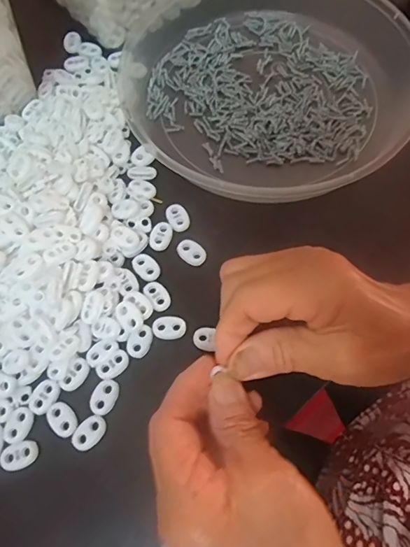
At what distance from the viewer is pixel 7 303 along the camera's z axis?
28.3 centimetres

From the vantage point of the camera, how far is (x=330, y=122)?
0.35 meters

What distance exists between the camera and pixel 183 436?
7.63 inches

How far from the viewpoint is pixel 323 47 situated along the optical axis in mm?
387

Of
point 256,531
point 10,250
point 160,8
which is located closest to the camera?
point 256,531

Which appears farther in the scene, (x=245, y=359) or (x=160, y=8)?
(x=160, y=8)

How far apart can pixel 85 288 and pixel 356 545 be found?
0.832 feet

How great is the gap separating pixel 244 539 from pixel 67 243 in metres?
0.21

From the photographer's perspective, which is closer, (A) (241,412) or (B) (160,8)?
(A) (241,412)

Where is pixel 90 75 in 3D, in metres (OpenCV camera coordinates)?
(-0.101, -0.176, 0.382)

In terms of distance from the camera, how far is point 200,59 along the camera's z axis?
0.39 metres

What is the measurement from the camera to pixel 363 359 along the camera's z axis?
0.656 feet

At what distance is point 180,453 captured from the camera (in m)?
0.19

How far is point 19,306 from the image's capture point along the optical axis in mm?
281

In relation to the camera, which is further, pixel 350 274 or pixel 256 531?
pixel 350 274

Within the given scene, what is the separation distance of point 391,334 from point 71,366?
0.20m

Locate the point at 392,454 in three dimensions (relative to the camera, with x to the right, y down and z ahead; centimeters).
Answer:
(13.6, 13.2, 31.5)

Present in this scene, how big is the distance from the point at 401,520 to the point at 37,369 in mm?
254

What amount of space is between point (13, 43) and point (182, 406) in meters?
0.29

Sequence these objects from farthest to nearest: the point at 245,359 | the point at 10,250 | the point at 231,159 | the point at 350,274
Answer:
the point at 231,159 → the point at 10,250 → the point at 245,359 → the point at 350,274

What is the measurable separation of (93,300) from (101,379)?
52 millimetres

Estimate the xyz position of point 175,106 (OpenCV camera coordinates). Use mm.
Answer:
(-25, -142, 367)

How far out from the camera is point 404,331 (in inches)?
7.99
